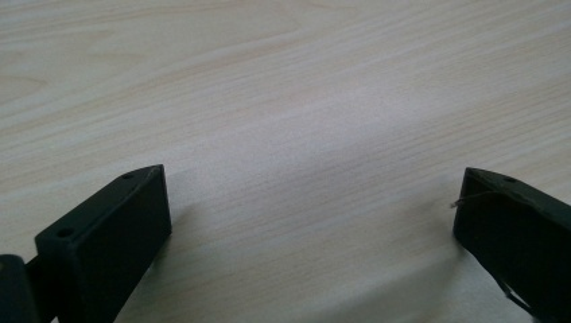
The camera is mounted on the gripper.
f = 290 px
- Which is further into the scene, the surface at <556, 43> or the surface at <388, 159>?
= surface at <556, 43>
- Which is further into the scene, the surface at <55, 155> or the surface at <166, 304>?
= surface at <55, 155>
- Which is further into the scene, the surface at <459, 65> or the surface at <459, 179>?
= surface at <459, 65>
